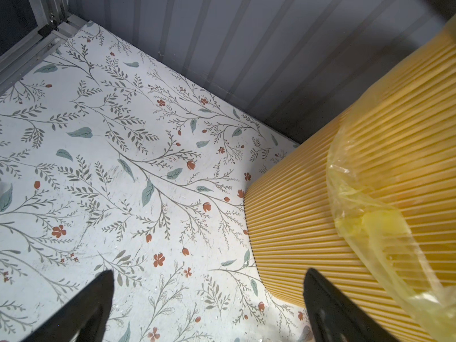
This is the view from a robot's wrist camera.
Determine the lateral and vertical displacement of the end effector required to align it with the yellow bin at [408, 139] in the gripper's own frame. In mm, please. Right: 142 mm and up: 46 mm.
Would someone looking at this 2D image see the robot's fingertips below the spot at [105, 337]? No.
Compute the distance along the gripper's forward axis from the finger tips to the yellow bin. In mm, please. 67 mm.
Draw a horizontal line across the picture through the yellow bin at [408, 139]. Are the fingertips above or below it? Below.
